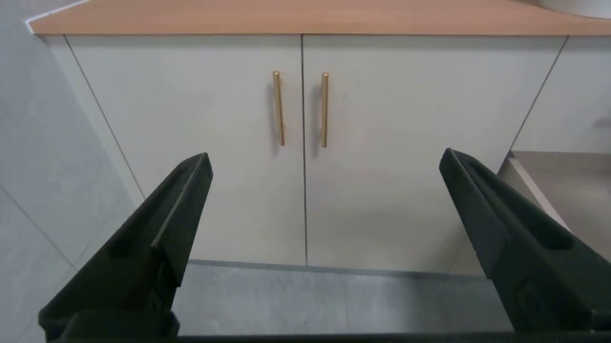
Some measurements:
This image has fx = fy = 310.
Prompt: How far does the spot at pixel (x=240, y=169) lie from the point of view of this shot in inches?
Response: 27.8 in.

Prompt: What's the depth to the spot at pixel (x=452, y=32) in inches?
Response: 18.8 in.

Prompt: From where the camera is, is the spot at pixel (x=46, y=23) the more distant one compared to the spot at pixel (x=247, y=236)? Reply YES or NO.
Response: NO.

Prompt: Check: the spot at pixel (x=70, y=95) nearer than 42 in to camera? Reply YES or NO.
Response: YES.

Prompt: the depth at the spot at pixel (x=235, y=35) in inches?
Response: 19.8 in.

Prompt: What distance is there between the spot at pixel (x=247, y=236) and the spot at pixel (x=235, y=35) in inches?
Response: 21.5 in.

